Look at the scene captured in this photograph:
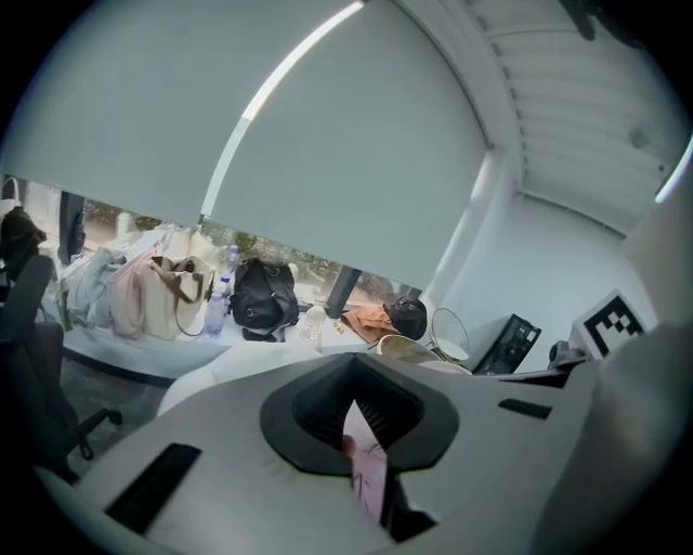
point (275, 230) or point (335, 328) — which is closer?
point (275, 230)

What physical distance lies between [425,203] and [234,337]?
4.370 ft

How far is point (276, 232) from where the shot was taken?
645mm

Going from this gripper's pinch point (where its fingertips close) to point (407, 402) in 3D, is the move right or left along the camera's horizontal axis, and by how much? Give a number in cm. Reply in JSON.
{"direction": "right", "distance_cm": 1.7}

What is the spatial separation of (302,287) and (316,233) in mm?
552

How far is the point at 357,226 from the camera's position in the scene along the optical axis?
833 millimetres

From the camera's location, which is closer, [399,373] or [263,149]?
[399,373]

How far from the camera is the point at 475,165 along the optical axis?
1.132m

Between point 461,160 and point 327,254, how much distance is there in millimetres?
1352

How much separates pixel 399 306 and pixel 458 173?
1.232 m

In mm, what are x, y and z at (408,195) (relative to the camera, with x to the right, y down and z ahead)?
(370, -506, 908)

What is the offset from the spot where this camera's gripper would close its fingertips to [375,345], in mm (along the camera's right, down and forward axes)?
(175, 415, 962)

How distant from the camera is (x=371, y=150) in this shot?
2.207ft

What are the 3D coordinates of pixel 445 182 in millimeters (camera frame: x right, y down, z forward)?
(732, -721, 1023)

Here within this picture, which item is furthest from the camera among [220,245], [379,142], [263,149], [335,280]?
[335,280]

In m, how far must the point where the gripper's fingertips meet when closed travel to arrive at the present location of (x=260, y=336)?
0.694

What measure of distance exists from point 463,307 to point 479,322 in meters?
0.298

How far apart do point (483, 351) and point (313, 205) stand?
2.556 metres

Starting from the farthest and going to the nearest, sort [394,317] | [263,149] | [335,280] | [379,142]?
[394,317]
[335,280]
[379,142]
[263,149]

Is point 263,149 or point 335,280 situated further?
point 335,280

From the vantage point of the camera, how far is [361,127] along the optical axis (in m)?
0.595

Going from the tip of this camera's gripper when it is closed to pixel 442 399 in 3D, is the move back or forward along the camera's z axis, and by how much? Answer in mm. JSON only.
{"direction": "back", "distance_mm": 61}

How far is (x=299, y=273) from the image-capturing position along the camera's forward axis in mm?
1172

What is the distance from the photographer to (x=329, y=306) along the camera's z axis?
111.5 centimetres

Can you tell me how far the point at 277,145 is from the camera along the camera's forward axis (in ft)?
1.617

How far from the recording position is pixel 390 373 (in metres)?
0.072

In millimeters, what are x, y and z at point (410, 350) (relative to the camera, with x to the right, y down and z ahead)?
(494, 580, 1186)
